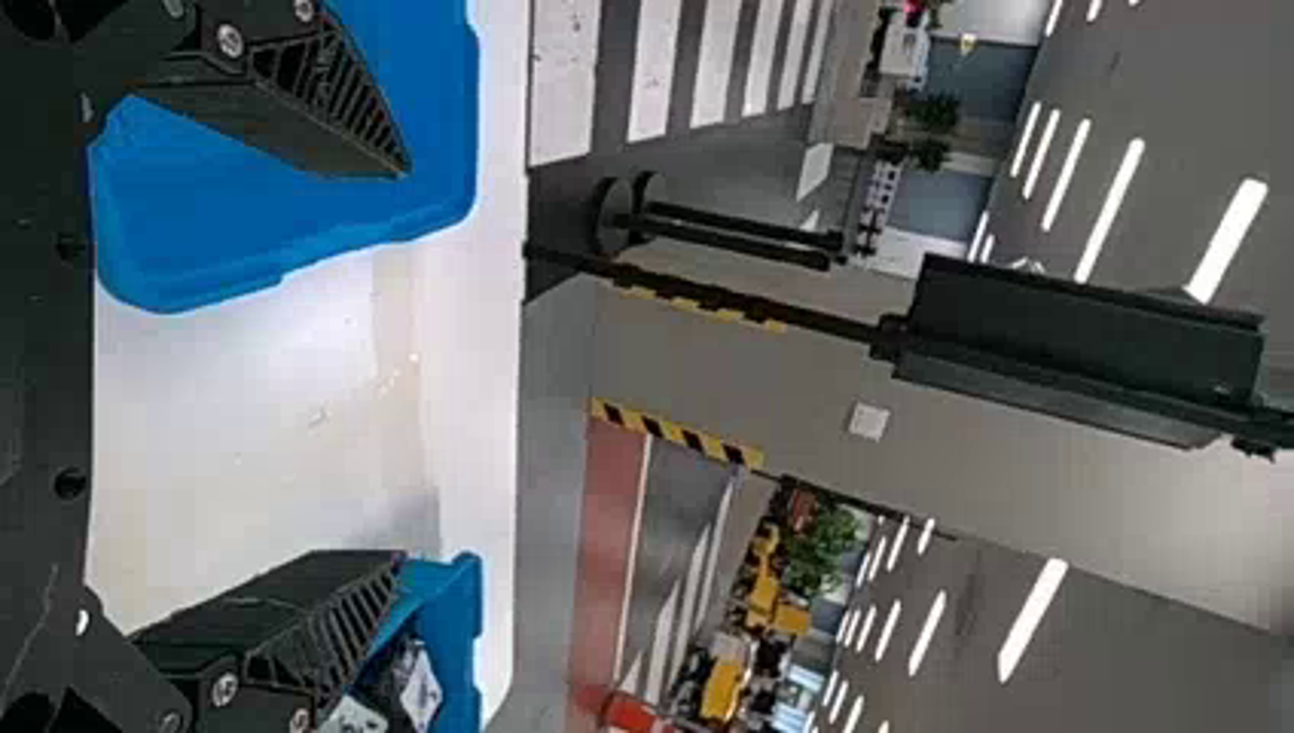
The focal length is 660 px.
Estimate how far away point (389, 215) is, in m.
0.40
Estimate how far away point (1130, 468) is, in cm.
219.4
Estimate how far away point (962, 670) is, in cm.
565.2
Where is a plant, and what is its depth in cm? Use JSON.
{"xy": [816, 548], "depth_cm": 1080.3}
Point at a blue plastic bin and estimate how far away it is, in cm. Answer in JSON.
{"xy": [212, 218], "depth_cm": 32.8}
